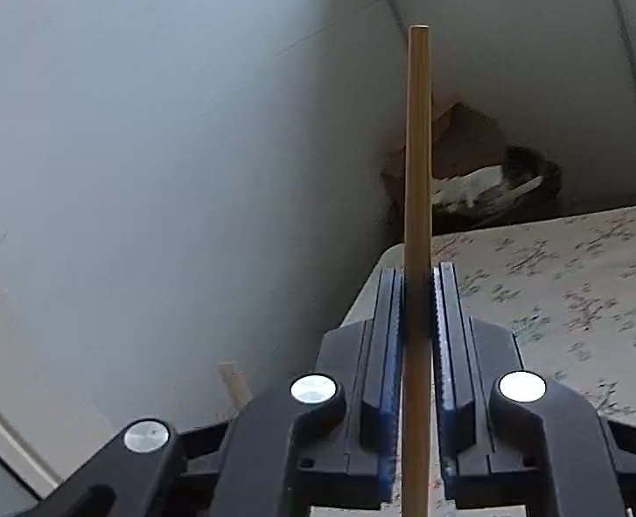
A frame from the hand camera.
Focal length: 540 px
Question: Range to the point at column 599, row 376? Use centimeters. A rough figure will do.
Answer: roughly 38 cm

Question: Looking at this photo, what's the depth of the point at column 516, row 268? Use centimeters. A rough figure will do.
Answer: roughly 54 cm

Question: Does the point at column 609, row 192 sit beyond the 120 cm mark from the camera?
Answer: no

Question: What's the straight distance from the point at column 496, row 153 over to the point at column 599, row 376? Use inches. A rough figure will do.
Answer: roughly 19 in

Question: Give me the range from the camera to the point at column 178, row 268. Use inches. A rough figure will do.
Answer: roughly 22 in

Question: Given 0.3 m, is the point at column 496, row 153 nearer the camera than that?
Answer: no

